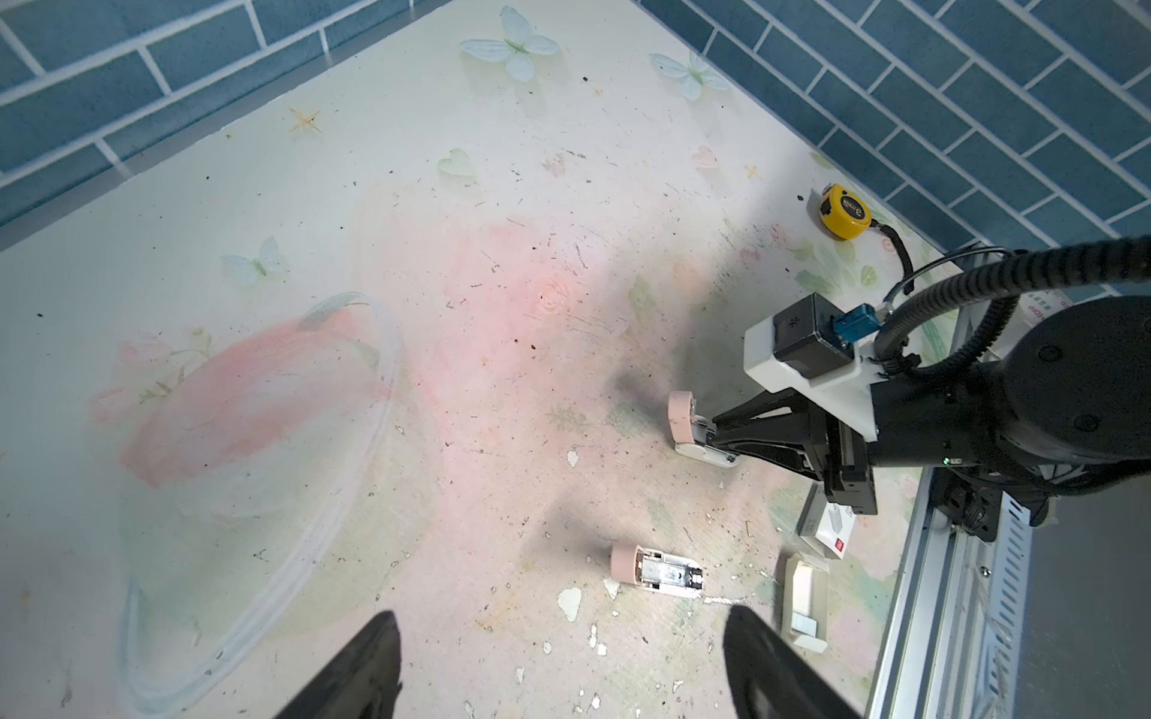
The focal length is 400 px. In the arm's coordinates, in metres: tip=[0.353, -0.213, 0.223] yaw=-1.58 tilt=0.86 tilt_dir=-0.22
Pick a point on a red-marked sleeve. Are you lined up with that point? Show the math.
Red-marked sleeve: pixel (832, 529)
Where the gripper would land if lowered vertically: (485, 583)
Gap right in the image ≈ 0.297 m
Gap up in the image ≈ 0.034 m
Image right, in the arm's axes = (cos(yaw), sin(yaw)) = (cos(-1.58), sin(-1.58)) = (-0.009, -1.000)
Image up, in the arm's axes = (-sin(yaw), cos(yaw)) = (1.000, -0.009)
Move = gap right × image right + gap up × image up = 0.297 × (-0.009, -1.000) + 0.034 × (1.000, -0.009) = (0.031, -0.297) m
Target = tip + move = (0.353, -0.213) + (0.031, -0.297) = (0.384, -0.510) m
Distance to move = √(0.031² + (-0.297)²) = 0.299 m
Lined up (within 0.02 m)? 0.299 ≥ 0.02, so no
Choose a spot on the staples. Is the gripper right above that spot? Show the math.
Staples: pixel (805, 622)
Where the gripper would land if lowered vertically: (485, 583)
Gap right in the image ≈ 0.261 m
Gap up in the image ≈ -0.034 m
Image right, in the arm's axes = (cos(yaw), sin(yaw)) = (cos(-1.58), sin(-1.58)) = (-0.009, -1.000)
Image up, in the arm's axes = (-sin(yaw), cos(yaw)) = (1.000, -0.009)
Move = gap right × image right + gap up × image up = 0.261 × (-0.009, -1.000) + (-0.034) × (1.000, -0.009) = (-0.036, -0.261) m
Target = tip + move = (0.353, -0.213) + (-0.036, -0.261) = (0.317, -0.474) m
Distance to move = √((-0.036)² + (-0.261)²) = 0.263 m
Lined up (within 0.02 m)? 0.263 ≥ 0.02, so no
